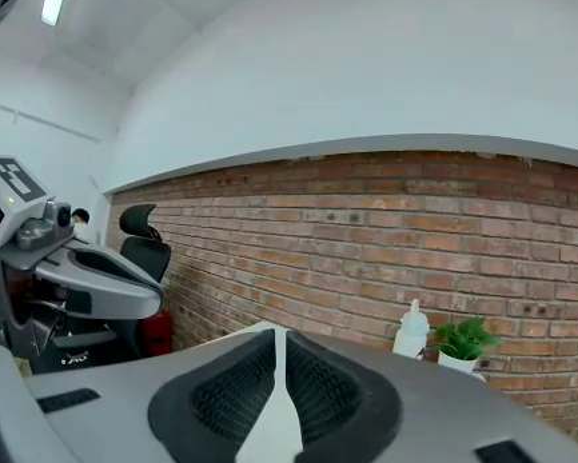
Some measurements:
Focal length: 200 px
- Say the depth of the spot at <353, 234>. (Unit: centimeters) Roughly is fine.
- 71 centimeters.
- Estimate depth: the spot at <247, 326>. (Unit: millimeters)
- 869 millimeters.
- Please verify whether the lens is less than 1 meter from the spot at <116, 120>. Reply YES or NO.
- NO.
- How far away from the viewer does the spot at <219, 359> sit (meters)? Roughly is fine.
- 0.07 meters.
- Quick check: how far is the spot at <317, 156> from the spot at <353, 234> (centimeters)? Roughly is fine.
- 37 centimeters.
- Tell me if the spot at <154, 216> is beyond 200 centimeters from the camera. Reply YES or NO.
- NO.
